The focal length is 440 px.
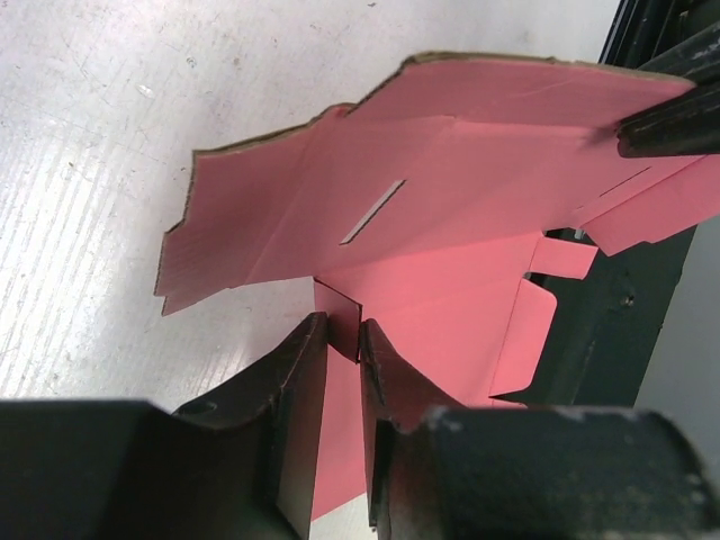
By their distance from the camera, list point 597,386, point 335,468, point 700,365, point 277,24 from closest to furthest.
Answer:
point 277,24 < point 335,468 < point 597,386 < point 700,365

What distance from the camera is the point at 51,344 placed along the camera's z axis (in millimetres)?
161

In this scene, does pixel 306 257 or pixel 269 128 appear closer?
pixel 306 257

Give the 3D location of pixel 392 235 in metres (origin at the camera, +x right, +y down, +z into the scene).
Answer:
(0.012, -0.013, 0.152)

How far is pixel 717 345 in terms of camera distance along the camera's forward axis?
1.135 feet

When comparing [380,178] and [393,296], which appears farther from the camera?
[393,296]

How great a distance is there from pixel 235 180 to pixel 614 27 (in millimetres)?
301

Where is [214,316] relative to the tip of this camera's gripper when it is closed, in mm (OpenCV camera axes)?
(-55, 0, 37)

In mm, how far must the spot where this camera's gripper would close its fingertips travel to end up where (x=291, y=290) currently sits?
58

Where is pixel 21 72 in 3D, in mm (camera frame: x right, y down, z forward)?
(-114, -69, 148)

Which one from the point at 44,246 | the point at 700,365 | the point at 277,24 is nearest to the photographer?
the point at 44,246

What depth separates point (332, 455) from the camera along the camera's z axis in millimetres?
199

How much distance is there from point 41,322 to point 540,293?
23.6 cm

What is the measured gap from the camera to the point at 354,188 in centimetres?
10.7

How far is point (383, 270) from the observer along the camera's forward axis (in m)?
0.178

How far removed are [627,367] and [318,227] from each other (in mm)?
299

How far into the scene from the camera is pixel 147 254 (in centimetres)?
17.2

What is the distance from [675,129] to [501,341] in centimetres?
15.2

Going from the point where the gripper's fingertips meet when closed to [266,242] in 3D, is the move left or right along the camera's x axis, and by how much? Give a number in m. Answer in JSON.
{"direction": "left", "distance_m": 0.019}

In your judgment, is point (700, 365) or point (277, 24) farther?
point (700, 365)

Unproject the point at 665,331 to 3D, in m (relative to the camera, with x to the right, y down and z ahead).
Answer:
(0.236, 0.043, 0.335)

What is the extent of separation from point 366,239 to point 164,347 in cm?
9.7

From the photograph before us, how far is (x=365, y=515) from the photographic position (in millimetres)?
234

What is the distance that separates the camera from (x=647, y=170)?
0.178m

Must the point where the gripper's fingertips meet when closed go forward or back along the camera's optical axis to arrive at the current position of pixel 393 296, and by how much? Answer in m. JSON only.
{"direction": "forward", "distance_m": 0.040}

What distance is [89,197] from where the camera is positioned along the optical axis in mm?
161

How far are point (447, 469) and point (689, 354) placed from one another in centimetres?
40.5
